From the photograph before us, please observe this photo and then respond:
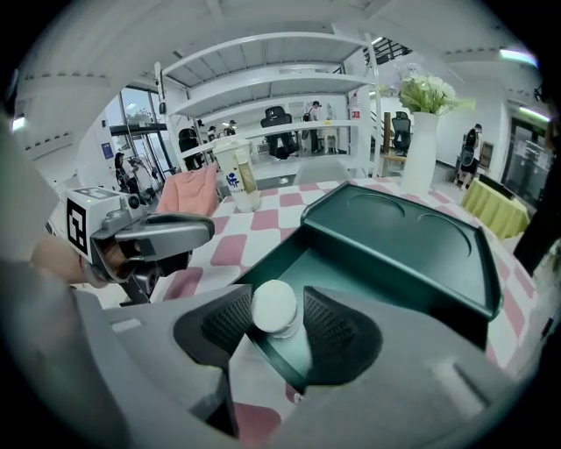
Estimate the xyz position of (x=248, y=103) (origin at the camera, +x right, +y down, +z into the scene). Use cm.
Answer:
(-36.7, -145.2, 127.7)

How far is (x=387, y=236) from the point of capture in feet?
0.40

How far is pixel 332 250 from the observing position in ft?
0.52

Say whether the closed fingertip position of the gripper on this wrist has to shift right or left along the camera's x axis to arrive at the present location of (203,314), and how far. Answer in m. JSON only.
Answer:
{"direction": "left", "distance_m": 0.029}

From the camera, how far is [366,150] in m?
1.43

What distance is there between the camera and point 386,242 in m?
0.12

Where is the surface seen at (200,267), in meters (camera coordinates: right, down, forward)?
(-0.146, 0.084, 0.220)

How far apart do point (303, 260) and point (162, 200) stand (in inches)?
55.96

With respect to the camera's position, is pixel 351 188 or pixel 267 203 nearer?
pixel 351 188

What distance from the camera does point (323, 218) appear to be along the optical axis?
165 mm

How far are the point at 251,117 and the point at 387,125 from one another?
5.09 metres

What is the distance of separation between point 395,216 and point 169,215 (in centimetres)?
30.3

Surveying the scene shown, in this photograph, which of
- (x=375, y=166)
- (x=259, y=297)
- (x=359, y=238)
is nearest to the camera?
(x=259, y=297)

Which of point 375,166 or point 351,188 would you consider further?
point 375,166

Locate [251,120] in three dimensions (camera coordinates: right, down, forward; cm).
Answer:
(-118.1, -437.1, 484.6)

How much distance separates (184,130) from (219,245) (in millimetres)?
2431

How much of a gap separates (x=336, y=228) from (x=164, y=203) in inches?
56.73

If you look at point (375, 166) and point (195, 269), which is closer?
point (195, 269)

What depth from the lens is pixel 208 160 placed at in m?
1.60

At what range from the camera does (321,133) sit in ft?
11.25

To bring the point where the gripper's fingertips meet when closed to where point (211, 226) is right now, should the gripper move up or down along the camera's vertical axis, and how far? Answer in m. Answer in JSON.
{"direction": "up", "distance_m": 0.048}

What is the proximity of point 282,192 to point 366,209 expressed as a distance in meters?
0.29

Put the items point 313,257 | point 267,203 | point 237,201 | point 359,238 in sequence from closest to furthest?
point 359,238, point 313,257, point 237,201, point 267,203

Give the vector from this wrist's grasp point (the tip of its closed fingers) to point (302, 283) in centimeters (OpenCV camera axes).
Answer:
(3.8, 2.6, 5.3)

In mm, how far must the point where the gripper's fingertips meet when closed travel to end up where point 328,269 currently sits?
97

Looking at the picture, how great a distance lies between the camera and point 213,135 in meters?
1.33

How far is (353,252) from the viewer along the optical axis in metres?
0.13
